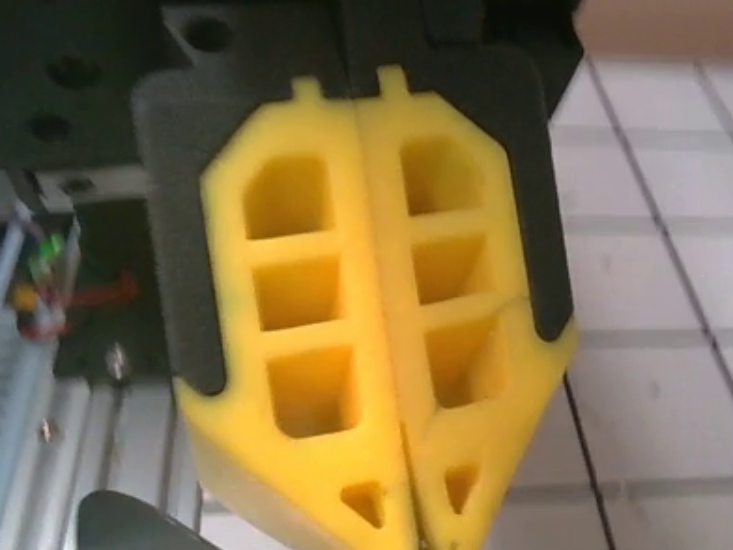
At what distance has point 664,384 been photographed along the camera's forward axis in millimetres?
415

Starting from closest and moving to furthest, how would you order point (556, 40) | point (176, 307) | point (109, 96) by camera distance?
point (176, 307) → point (109, 96) → point (556, 40)

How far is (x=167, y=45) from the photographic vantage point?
0.10 meters

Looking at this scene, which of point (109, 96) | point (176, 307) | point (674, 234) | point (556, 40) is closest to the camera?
point (176, 307)

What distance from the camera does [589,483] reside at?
0.37m

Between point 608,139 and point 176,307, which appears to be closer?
point 176,307

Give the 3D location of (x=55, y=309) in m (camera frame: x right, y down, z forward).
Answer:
(-0.171, 0.020, 0.415)

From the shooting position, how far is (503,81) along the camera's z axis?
0.10 meters

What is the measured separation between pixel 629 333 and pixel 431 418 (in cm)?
38.4

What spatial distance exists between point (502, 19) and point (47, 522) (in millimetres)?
312

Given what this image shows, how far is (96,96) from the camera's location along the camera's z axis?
0.367ft

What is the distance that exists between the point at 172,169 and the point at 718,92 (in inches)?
25.71

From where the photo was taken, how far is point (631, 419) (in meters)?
0.40

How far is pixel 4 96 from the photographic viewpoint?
0.11m

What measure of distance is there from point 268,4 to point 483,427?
5.9cm

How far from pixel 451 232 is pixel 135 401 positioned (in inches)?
12.95

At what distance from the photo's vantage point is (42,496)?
1.139 ft

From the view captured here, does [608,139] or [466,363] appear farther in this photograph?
[608,139]

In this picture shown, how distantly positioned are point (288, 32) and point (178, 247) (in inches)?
1.21

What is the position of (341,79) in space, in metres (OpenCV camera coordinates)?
(-0.003, -0.024, 0.094)

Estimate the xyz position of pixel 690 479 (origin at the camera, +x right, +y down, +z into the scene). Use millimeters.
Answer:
(171, 108, 373)

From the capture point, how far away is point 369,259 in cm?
8.9

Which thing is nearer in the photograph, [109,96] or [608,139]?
[109,96]
